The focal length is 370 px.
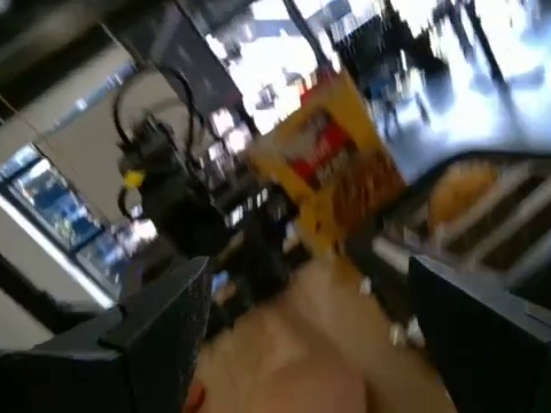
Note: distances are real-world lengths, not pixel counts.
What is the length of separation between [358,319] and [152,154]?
40.1cm

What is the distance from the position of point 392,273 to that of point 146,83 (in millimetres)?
2632

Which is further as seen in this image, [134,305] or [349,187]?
[349,187]

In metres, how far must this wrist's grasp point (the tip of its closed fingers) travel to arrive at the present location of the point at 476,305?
0.045

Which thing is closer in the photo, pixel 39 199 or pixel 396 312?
pixel 396 312

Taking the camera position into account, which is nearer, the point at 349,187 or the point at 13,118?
the point at 349,187

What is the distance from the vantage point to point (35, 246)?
10.380 ft

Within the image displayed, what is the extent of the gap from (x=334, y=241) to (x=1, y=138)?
3339mm

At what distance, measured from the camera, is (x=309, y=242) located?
2.218 ft

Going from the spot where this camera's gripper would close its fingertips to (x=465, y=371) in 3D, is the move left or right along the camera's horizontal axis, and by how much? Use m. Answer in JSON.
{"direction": "right", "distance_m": 0.030}

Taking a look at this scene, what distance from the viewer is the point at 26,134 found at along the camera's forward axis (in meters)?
3.033

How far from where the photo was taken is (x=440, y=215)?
1.311ft

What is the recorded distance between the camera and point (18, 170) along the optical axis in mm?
3079

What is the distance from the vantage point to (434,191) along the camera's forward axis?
41.6 centimetres

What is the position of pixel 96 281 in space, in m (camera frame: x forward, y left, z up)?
(3.439, 1.646, -0.695)

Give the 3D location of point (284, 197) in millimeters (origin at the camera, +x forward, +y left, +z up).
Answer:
(396, -9, 9)

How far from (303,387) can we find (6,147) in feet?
11.262

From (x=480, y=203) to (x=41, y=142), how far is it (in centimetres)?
300.7

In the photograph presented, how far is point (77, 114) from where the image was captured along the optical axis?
8.824 ft

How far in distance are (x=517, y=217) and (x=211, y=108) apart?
109.1cm

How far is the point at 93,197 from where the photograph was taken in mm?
2861

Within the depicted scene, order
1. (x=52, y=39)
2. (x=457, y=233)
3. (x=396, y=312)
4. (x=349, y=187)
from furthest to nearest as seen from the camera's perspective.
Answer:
(x=52, y=39) > (x=349, y=187) > (x=396, y=312) > (x=457, y=233)

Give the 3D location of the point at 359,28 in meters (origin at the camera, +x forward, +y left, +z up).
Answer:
(2.459, -0.559, 1.181)

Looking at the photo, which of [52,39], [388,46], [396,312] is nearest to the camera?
[396,312]

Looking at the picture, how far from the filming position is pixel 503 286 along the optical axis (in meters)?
0.279

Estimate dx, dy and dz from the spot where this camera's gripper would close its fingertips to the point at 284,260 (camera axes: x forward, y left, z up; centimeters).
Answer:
(73.5, -0.8, -10.4)

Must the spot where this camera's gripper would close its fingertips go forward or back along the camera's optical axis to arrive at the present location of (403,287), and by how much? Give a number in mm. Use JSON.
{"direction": "forward", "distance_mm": 231}
